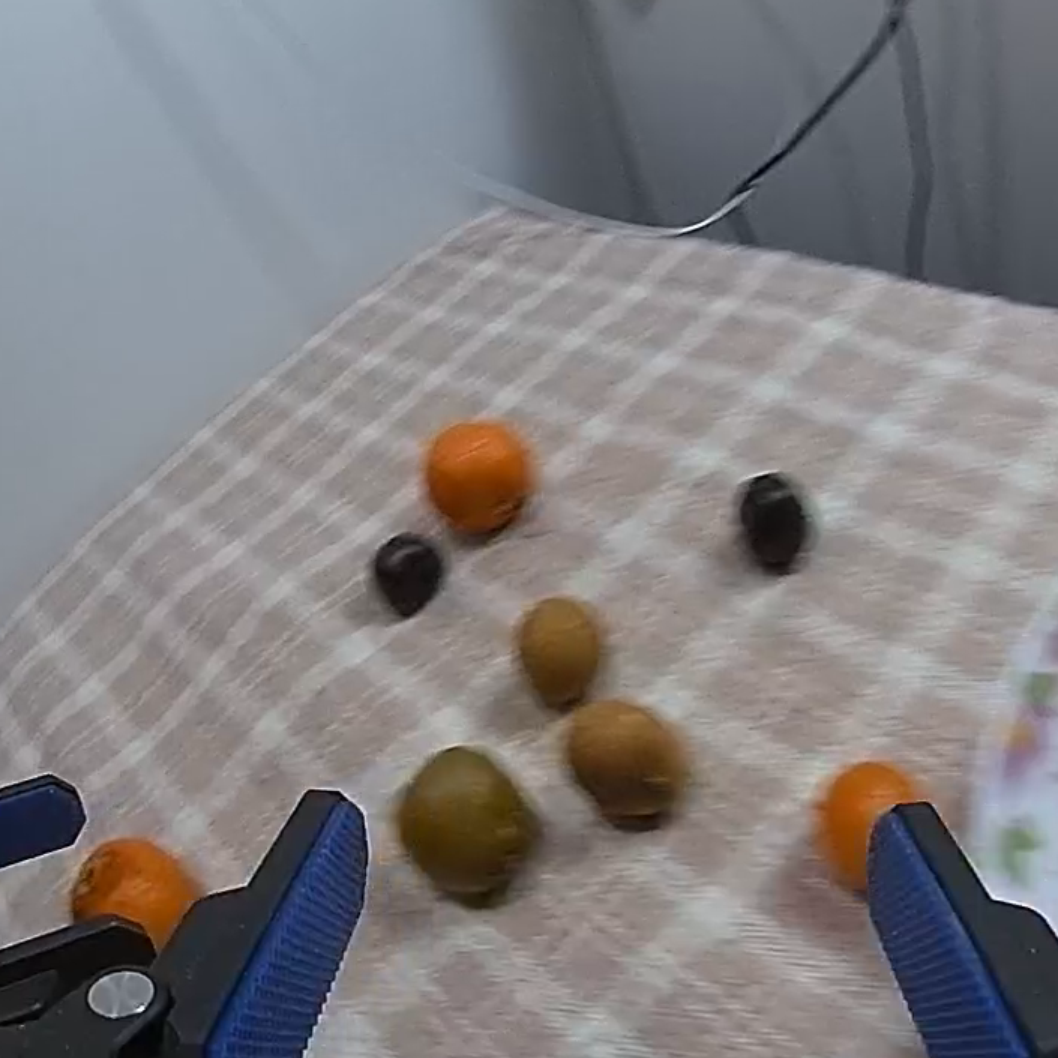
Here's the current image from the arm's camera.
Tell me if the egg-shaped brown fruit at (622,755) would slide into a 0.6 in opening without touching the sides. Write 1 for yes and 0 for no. 0
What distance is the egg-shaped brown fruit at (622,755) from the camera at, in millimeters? 207 mm.
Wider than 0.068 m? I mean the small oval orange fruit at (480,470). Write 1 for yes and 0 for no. 0
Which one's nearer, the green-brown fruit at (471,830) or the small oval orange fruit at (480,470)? The green-brown fruit.
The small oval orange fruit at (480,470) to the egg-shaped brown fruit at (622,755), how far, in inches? 4.8 in.
